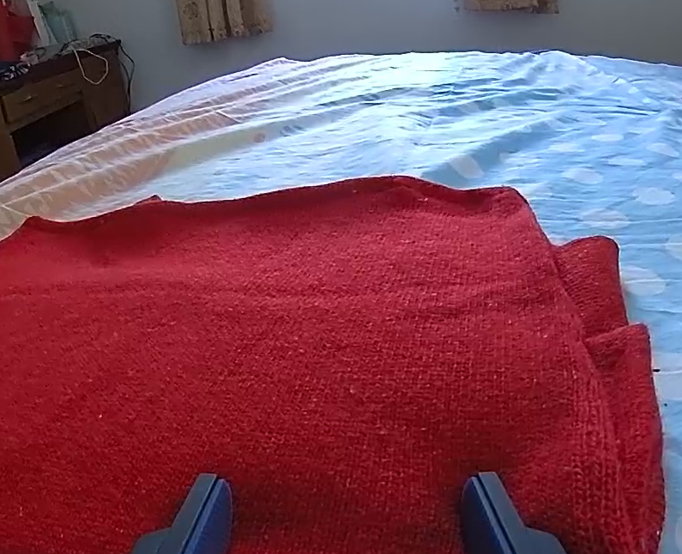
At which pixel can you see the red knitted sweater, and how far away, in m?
[253,376], 0.156 m

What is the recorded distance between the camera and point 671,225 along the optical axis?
0.875 feet

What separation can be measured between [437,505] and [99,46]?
242.1 cm

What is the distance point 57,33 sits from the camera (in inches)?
80.78

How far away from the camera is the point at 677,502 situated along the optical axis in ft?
0.38

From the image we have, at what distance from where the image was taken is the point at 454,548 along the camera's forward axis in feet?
0.32

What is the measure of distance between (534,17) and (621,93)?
1.38 m

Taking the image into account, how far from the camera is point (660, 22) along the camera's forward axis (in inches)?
63.39

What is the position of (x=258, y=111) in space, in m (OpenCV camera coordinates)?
(-0.105, -0.217, 0.659)

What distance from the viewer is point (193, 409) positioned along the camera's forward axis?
14.6 centimetres

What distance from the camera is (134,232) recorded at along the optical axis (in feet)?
0.99

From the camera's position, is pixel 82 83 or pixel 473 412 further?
pixel 82 83

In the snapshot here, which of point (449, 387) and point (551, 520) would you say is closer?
point (551, 520)

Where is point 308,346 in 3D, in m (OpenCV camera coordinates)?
(-0.010, 0.022, 0.168)

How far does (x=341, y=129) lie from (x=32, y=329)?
1.221 ft

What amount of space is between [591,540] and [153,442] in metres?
0.11

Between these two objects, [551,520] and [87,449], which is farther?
[87,449]

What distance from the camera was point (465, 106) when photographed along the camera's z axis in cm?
55.6
